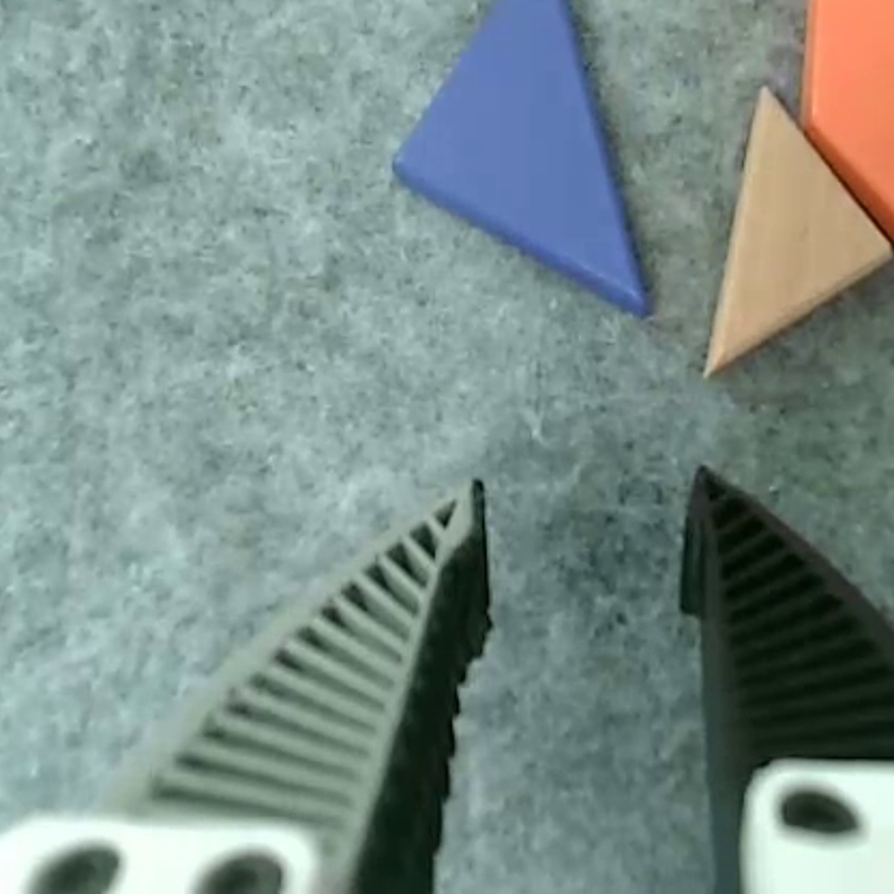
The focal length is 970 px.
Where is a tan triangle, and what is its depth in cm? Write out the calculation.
Pixel: (790, 241)
Opposite edges: (732, 231), (886, 261)
Size in the image = √((886 - 732)² + (261 - 231)²) = 157 px
True size ≈ 2.4 cm
Depth = focal length · true size / size in the image = 970 · 2.4 / 157 = 14.8 cm
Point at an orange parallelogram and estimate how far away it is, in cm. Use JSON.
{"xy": [888, 69], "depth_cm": 16.1}
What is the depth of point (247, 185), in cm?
16.4
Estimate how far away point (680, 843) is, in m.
0.15
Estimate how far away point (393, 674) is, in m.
0.09
